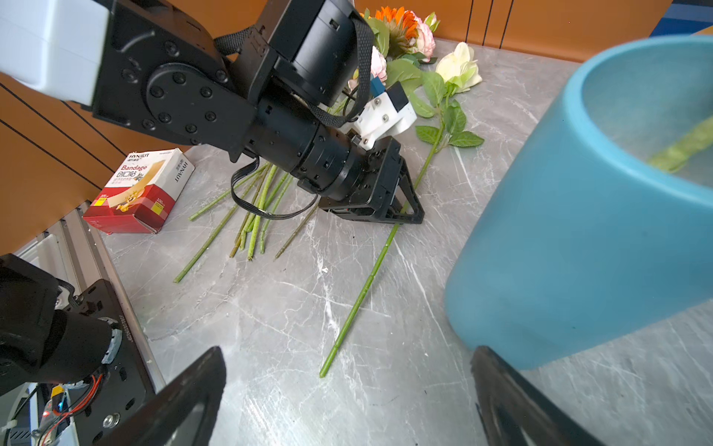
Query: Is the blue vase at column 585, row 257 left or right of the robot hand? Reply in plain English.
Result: I'd say right.
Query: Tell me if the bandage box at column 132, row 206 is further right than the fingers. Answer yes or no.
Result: No
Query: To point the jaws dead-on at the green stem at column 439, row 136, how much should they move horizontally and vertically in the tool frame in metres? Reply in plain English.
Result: Adjust 0.143 meters right and 0.016 meters up.
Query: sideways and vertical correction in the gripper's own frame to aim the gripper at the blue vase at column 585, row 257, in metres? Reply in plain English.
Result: Move the gripper 0.084 meters right and 0.036 meters up.
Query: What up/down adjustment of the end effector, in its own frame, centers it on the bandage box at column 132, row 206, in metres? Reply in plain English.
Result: Move 0.069 meters down.
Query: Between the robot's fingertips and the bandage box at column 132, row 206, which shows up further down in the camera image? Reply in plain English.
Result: In the camera image, the robot's fingertips appear further down.
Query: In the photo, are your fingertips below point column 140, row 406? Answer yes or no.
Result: No.
